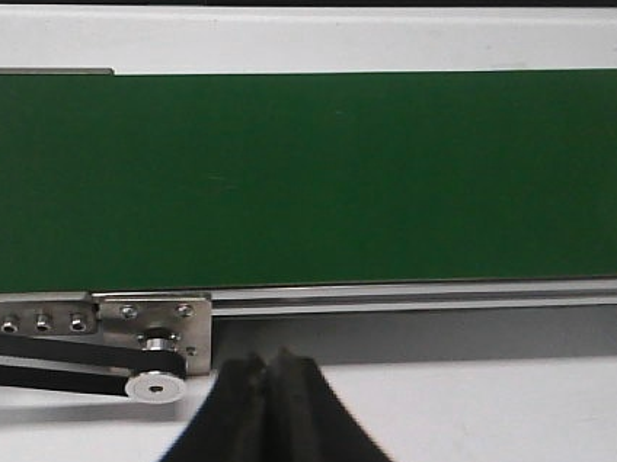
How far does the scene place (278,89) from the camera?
0.402m

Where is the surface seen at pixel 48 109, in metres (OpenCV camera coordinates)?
(-0.139, -0.065, 0.377)

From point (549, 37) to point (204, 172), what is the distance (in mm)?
354

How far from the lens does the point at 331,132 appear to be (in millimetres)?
383

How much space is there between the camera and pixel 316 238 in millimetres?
335

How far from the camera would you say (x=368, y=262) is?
32.8cm

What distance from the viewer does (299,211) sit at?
344mm

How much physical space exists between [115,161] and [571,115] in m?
0.250

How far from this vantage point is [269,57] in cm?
53.6

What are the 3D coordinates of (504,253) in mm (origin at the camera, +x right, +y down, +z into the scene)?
(91, 11, 339)

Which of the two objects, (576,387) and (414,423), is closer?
(414,423)

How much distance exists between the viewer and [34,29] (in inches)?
20.96

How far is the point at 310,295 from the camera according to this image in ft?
1.046

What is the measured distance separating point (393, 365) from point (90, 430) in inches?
6.16

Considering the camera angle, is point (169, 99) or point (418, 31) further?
point (418, 31)

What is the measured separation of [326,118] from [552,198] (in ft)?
0.403

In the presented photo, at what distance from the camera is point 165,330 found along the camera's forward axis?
1.059ft

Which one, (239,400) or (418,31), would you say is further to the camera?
(418,31)

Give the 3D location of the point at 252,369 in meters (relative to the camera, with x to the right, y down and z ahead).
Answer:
(-0.008, 0.021, 0.107)

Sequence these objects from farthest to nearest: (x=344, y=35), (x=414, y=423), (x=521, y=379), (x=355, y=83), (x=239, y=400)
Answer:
(x=344, y=35) → (x=355, y=83) → (x=521, y=379) → (x=414, y=423) → (x=239, y=400)

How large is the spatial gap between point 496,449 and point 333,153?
168 mm

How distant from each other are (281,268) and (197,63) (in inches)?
10.09

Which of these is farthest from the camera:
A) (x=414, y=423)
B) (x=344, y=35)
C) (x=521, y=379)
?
(x=344, y=35)
